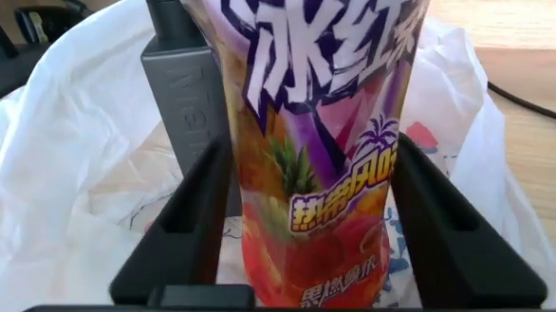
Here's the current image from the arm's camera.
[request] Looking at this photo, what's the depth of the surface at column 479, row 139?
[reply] 6.0 in
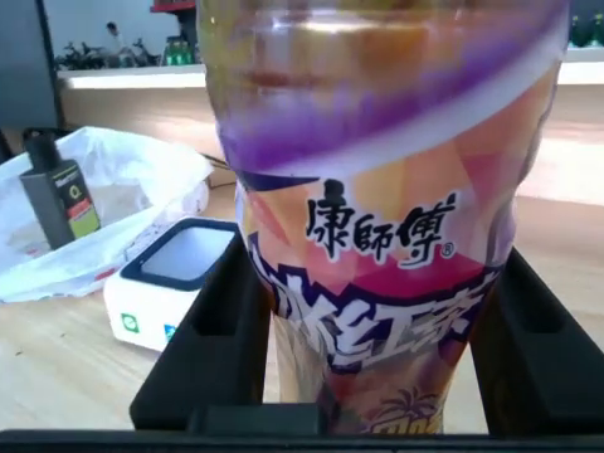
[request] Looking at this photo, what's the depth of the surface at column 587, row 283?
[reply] 14.6 in
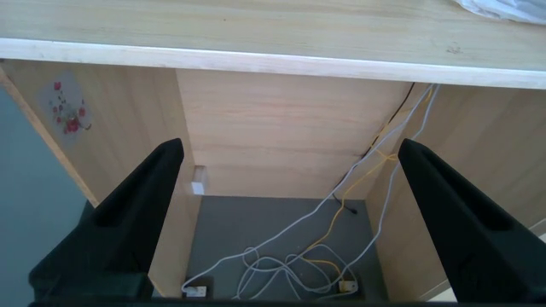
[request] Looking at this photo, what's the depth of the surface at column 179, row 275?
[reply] 39.7 in
